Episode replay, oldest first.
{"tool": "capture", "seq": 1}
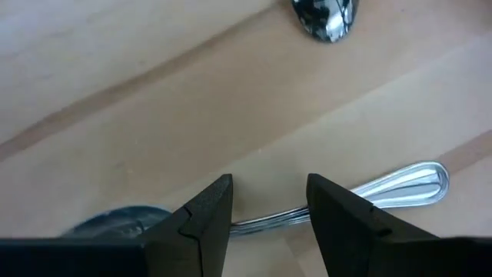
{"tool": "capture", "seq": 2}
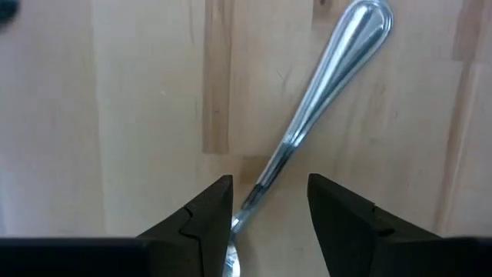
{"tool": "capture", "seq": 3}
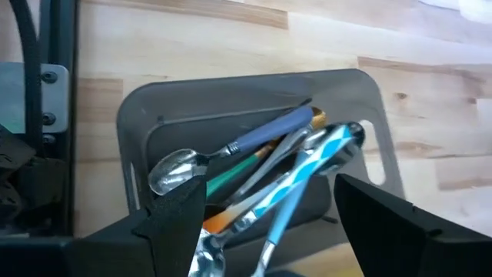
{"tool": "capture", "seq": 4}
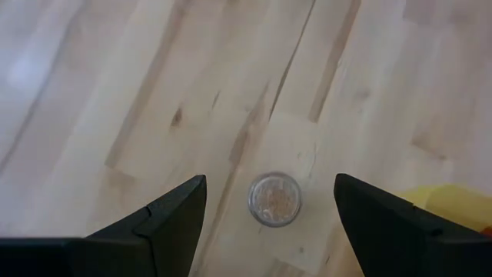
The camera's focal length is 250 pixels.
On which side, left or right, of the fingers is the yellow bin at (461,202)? Pretty sure it's right.
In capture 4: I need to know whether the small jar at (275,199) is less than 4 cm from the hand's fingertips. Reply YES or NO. NO
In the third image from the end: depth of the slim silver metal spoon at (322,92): Somewhere near 10.9 cm.
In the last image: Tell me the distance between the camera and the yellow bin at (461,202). Its depth is about 16.2 cm.
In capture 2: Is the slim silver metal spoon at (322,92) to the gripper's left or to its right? My answer: right.
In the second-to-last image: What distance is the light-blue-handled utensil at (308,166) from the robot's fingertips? My estimate: 9.4 cm.
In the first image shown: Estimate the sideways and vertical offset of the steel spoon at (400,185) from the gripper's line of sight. 5.9 cm to the right and 0.2 cm down in the gripper's own frame.
